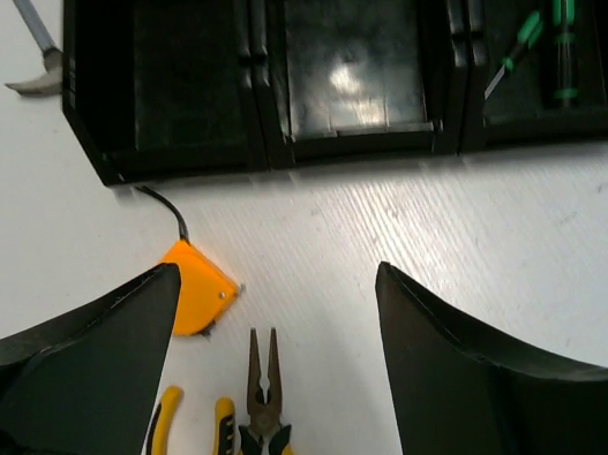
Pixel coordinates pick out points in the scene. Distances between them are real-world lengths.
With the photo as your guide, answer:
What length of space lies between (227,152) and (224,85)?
0.08 meters

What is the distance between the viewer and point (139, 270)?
33.4 centimetres

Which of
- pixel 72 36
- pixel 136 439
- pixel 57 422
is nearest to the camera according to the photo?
pixel 57 422

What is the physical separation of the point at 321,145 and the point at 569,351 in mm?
209

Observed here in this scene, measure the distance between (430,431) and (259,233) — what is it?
0.806 ft

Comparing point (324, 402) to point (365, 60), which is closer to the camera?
point (324, 402)

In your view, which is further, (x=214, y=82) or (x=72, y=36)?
(x=214, y=82)

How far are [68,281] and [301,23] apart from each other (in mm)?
264

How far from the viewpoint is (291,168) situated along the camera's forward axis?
0.30 metres

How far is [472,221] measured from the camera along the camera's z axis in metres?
0.31

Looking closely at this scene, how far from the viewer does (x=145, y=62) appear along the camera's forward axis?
1.147 feet

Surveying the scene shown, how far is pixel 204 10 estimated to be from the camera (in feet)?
1.15

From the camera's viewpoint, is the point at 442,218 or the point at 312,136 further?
the point at 442,218

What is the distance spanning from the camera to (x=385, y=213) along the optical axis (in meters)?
0.32

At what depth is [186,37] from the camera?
349mm

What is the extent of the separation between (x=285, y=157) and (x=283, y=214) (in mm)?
51

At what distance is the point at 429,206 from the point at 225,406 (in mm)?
196

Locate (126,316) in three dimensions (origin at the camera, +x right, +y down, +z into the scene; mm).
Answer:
(-42, 21, 105)

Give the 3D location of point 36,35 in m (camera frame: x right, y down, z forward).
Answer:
(-0.220, -0.159, 0.363)

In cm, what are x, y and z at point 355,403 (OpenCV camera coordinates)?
(3.5, 11.8, 30.4)

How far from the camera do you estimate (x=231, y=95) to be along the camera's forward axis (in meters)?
0.34

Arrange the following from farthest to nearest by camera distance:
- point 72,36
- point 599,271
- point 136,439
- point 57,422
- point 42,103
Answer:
point 42,103, point 599,271, point 72,36, point 136,439, point 57,422

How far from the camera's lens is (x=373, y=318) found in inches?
12.23
